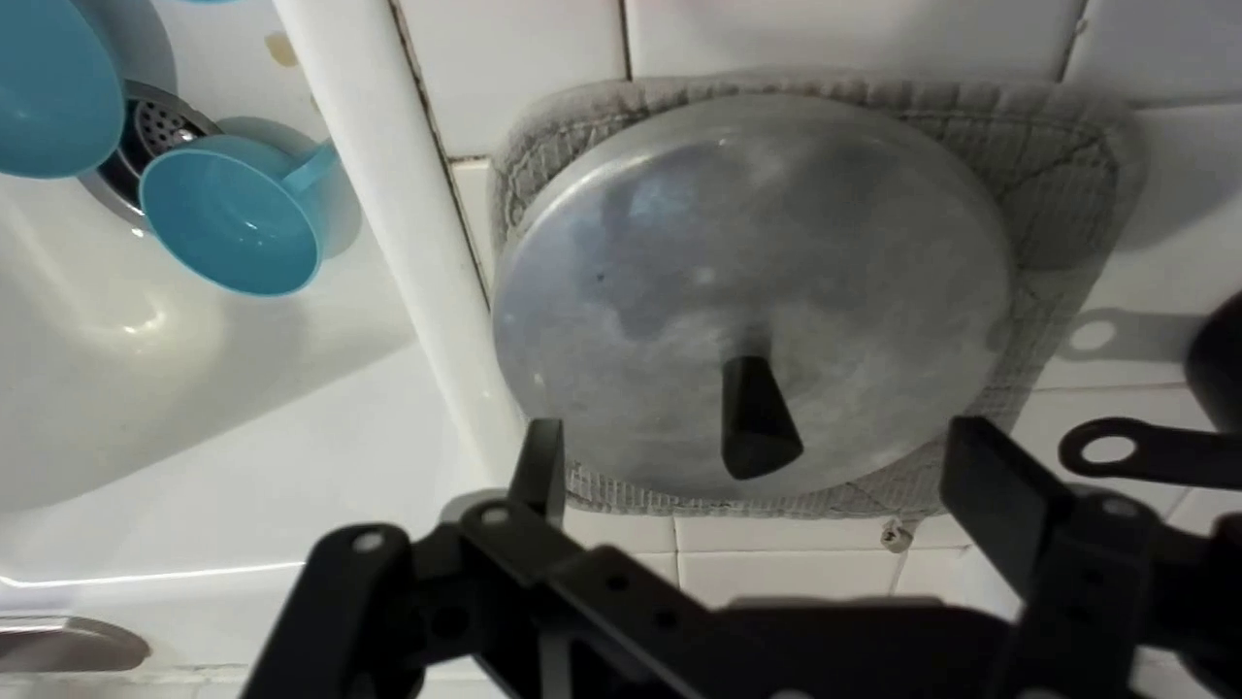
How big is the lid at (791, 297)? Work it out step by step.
Real span ~ 14.1 cm
Edge pixels: (496, 297), (1009, 297)
Span in the image = 1009 - 496 = 513 px
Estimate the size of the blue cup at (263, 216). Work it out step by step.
Real span ~ 10.0 cm
Edge pixels: (143, 208), (329, 221)
Span in the image = sqrt((329 - 143)**2 + (221 - 208)**2) = 186 px
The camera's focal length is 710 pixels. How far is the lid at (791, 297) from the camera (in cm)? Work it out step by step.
Distance from the camera = focal length * real span / span in the image = 710 * 14.1 / 513 = 19.5 cm
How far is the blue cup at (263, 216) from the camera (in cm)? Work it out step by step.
Distance from the camera = focal length * real span / span in the image = 710 * 10.0 / 186 = 38.2 cm
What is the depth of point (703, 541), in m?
0.34
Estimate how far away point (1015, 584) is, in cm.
13.3
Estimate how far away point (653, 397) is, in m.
0.22
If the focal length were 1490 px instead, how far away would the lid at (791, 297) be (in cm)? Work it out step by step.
Distance from the camera = focal length * real span / span in the image = 1490 * 14.1 / 513 = 41.0 cm
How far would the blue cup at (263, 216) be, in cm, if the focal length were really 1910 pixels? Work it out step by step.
Distance from the camera = focal length * real span / span in the image = 1910 * 10.0 / 186 = 102.7 cm
